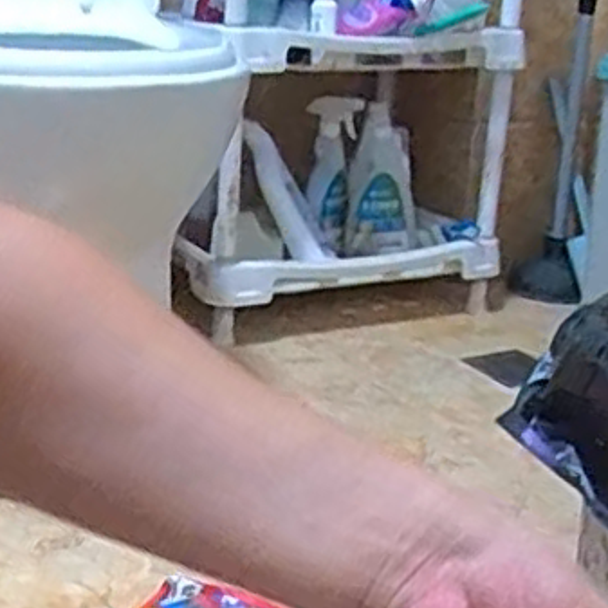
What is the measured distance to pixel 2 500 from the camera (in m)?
0.900

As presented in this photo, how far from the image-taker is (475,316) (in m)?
1.466

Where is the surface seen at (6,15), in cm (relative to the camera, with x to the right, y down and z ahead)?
(-33.4, -32.4, 111.0)

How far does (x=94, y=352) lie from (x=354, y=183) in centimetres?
112.4

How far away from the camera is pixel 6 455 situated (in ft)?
1.208

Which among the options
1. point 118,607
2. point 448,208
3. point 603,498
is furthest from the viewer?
point 448,208

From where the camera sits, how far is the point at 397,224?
146.5 centimetres

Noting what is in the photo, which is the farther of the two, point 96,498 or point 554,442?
point 554,442

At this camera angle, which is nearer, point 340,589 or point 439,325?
point 340,589

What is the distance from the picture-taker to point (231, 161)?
123.3cm

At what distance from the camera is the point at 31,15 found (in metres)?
1.106

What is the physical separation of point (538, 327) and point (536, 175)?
25.5cm

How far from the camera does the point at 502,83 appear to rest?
141.6 centimetres

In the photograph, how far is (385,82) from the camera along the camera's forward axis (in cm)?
146.7

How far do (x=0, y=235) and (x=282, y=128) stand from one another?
3.683 ft

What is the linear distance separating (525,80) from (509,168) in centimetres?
13.8

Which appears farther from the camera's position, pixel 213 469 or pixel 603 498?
pixel 603 498

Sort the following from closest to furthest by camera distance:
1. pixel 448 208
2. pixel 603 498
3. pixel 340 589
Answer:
pixel 340 589
pixel 603 498
pixel 448 208

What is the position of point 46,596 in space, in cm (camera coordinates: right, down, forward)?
(-20.3, 22.9, 78.4)

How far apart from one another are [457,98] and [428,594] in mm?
1187

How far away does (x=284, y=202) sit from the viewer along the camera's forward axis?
1.368 m

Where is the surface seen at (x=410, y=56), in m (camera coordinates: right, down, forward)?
(0.138, -0.323, 1.323)

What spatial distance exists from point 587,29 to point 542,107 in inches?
5.07
